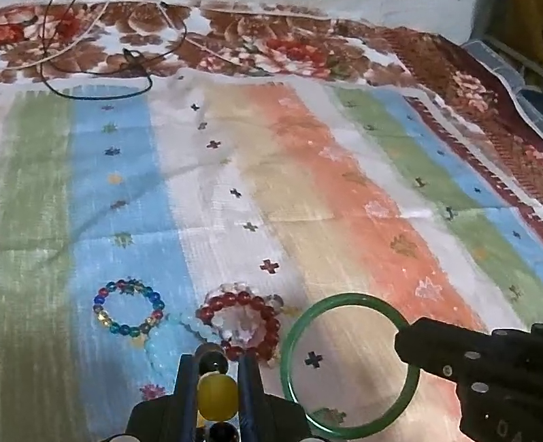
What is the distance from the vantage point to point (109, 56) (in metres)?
0.76

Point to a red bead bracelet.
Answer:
[239, 322]

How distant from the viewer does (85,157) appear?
1.676ft

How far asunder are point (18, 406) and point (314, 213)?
0.39m

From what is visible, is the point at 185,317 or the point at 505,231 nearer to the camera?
the point at 185,317

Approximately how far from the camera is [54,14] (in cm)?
79.6

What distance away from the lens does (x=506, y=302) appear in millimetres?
482

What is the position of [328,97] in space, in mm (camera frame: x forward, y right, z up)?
(818, 118, 251)

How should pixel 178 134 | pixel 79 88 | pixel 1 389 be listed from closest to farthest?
pixel 1 389
pixel 178 134
pixel 79 88

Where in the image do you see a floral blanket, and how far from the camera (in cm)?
(142, 50), 79.4 cm

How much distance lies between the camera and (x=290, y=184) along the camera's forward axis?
21.78 inches

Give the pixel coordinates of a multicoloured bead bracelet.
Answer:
(128, 306)

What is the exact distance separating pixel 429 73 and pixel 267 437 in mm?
1162

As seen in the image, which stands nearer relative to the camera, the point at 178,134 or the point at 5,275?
the point at 5,275

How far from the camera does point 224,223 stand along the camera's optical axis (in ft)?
1.53

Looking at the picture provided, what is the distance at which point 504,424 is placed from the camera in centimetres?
10.8

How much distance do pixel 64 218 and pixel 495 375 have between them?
42.8cm

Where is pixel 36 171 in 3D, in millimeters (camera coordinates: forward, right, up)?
(469, -294, 69)

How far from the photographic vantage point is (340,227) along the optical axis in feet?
1.67

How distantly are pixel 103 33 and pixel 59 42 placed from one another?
102 millimetres
